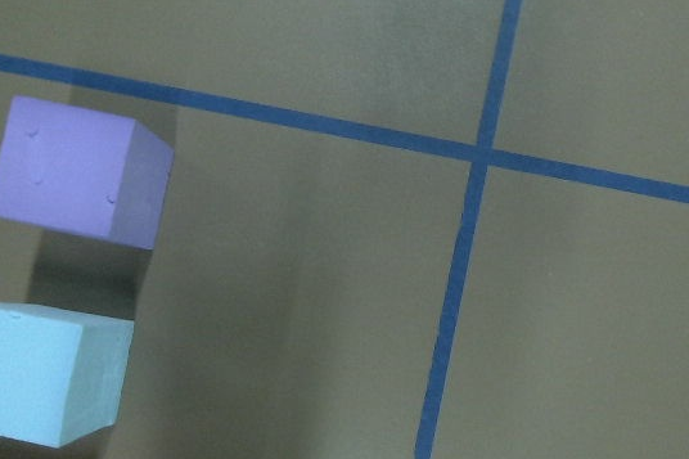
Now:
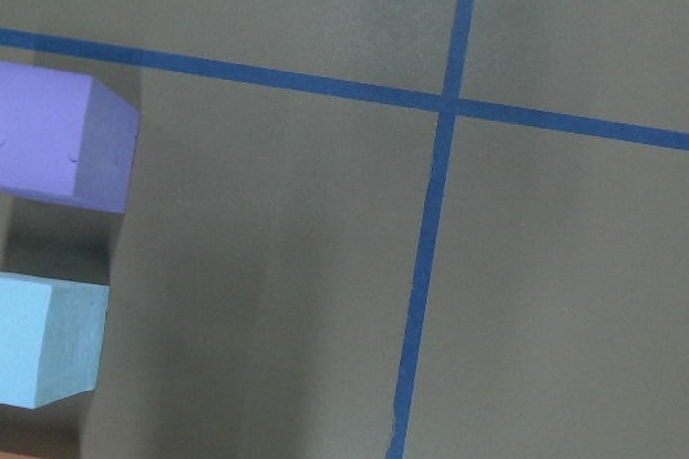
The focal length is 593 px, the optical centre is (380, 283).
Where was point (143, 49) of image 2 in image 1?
[180, 88]
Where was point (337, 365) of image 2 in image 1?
[359, 410]
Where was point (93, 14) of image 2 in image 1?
[132, 51]
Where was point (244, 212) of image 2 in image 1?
[273, 253]
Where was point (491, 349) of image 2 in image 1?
[514, 400]
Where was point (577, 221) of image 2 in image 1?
[604, 276]
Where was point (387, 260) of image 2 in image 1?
[413, 307]
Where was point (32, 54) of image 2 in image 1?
[71, 88]
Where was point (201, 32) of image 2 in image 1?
[238, 74]
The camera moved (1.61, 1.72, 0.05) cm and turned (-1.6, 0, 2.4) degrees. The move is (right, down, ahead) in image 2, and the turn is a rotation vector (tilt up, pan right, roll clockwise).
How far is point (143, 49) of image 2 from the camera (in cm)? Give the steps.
Same point in image 1: (180, 88)
Lens distortion: small
Without the rotation = (180, 88) rotated by (1.6, 0, -2.4) degrees = (170, 78)
Disparity in y = 78 - 49 = 29 px
Pixels from centre = 78 - 283 = -205 px
Depth = (focal length * move down - pixels from centre * move ahead) / disparity = (593 * 1.72 - (-205) * 0.05) / 29 = (1019.96 - (-10.25)) / 29 = 1030.21 / 29 = 35.5 cm
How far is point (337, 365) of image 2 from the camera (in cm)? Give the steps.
Same point in image 1: (359, 410)
Lens distortion: small
Without the rotation = (359, 410) rotated by (1.6, 0, -2.4) degrees = (364, 394)
Disparity in y = 394 - 365 = 29 px
Pixels from centre = 394 - 283 = 111 px
Depth = (focal length * move down - pixels from centre * move ahead) / disparity = (593 * 1.72 - 111 * 0.05) / 29 = (1019.96 - 5.55) / 29 = 1014.41 / 29 = 35.0 cm
